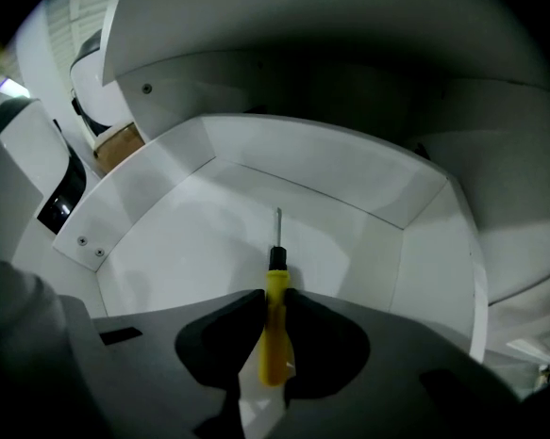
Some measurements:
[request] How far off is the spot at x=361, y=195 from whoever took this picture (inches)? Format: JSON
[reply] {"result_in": 5.7}
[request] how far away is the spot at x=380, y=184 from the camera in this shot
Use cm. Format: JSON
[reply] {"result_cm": 12.1}
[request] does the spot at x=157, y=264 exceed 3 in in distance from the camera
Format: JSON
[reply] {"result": true}
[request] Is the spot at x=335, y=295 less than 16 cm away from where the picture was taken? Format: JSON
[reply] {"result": true}
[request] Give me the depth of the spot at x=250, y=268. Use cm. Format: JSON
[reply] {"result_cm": 13.0}
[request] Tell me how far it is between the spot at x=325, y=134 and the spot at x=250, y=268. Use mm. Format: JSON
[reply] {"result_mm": 146}
